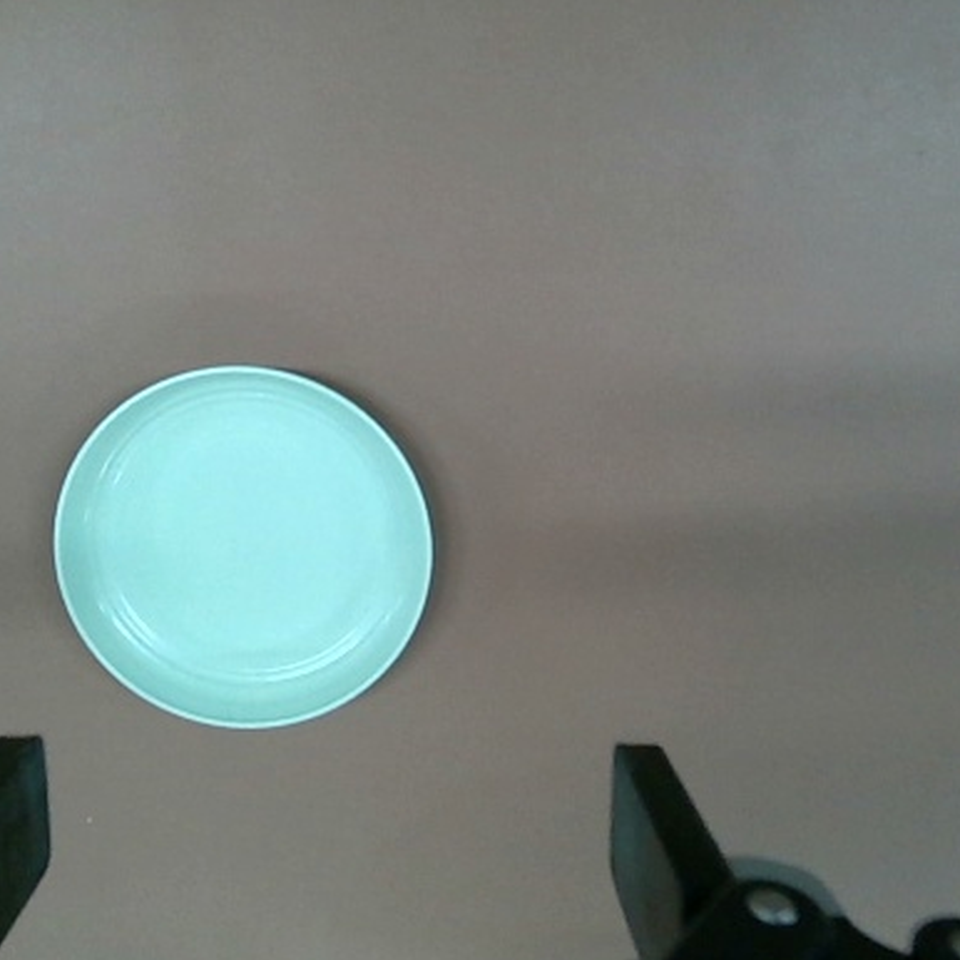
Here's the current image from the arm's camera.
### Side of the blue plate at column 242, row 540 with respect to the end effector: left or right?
left

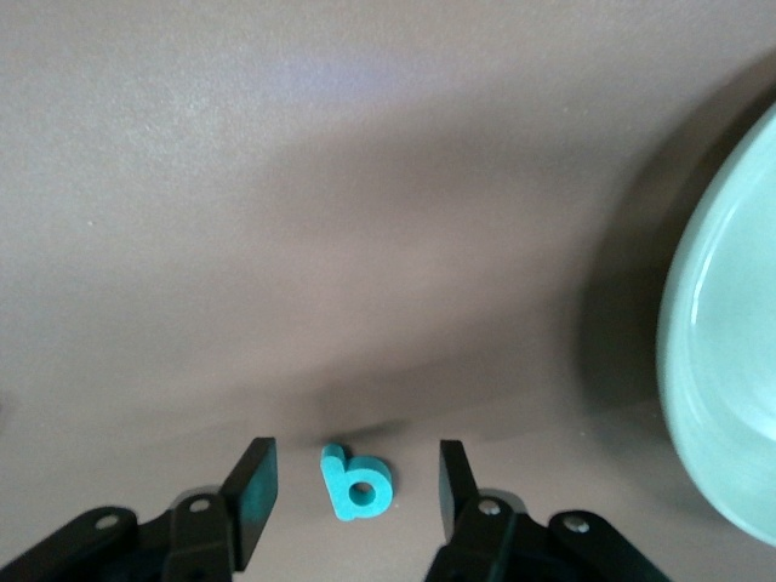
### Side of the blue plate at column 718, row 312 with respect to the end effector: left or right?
right

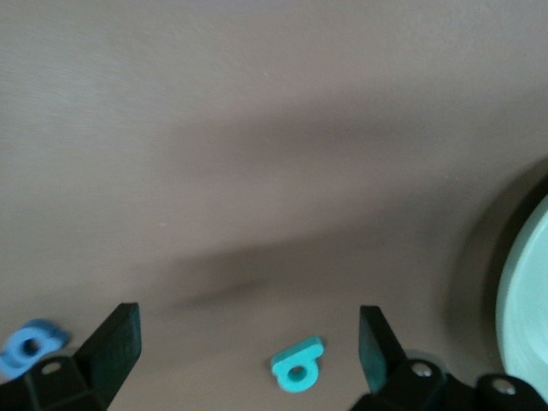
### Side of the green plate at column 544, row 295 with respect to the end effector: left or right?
right

